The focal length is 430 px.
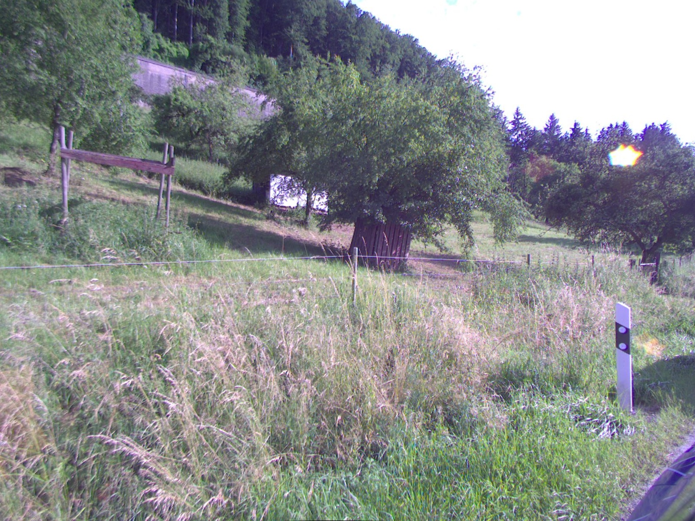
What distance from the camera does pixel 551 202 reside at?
74.4 feet

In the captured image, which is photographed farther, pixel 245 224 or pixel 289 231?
pixel 289 231

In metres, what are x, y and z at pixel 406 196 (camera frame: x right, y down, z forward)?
(1.73, -1.82, 12.73)

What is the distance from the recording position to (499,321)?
669 cm

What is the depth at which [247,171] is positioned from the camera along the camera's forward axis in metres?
17.7

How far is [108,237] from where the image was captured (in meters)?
7.15

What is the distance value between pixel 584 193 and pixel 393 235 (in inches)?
514

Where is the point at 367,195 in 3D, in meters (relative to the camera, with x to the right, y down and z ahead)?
(0.60, -1.93, 13.24)

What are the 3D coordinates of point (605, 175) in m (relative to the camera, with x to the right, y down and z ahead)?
(12.87, -4.09, 21.86)

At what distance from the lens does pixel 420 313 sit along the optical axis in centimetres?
579

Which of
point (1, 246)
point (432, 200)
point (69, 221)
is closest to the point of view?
point (1, 246)

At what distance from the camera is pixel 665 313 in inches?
360

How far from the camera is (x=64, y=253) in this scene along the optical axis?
6614mm

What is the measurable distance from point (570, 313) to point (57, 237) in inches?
324

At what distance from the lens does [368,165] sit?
38.5ft

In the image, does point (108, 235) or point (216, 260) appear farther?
point (216, 260)

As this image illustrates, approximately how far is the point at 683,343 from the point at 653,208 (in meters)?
19.8

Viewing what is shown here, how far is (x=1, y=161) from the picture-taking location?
51.3 ft

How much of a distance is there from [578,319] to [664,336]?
1.51m

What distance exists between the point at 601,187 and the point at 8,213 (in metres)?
23.7

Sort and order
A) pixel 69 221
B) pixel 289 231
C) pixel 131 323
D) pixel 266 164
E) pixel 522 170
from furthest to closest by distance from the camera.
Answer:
pixel 522 170
pixel 266 164
pixel 289 231
pixel 69 221
pixel 131 323

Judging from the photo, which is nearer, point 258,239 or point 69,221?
point 69,221

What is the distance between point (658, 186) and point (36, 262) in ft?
79.4
